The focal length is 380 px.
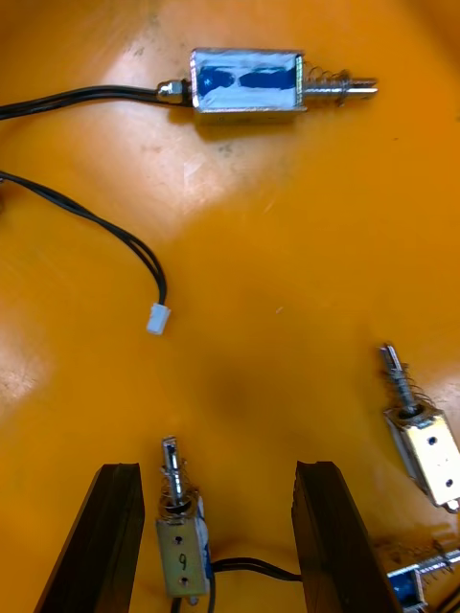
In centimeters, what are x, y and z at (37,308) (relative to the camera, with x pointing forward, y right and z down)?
(12.4, -6.0, 0.4)

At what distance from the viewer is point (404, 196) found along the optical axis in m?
0.118

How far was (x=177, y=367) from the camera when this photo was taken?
0.126m

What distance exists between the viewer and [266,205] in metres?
0.118

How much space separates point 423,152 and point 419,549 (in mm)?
135

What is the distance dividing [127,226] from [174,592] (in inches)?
4.75

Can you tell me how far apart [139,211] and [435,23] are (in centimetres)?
10.5

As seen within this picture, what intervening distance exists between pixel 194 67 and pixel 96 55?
3.6 centimetres

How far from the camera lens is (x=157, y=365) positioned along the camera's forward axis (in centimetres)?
12.6

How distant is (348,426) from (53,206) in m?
0.122

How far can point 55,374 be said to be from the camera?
127mm

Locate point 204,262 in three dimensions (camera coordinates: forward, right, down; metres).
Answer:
(0.121, -0.005, -0.011)

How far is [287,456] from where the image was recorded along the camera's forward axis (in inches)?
5.15

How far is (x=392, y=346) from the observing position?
0.410 feet

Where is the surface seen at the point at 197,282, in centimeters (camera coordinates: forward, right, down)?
(12.2, -0.7, -0.5)

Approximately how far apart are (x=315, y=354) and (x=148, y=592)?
0.110 metres

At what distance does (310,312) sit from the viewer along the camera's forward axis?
0.123 metres

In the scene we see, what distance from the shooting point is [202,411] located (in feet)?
0.421
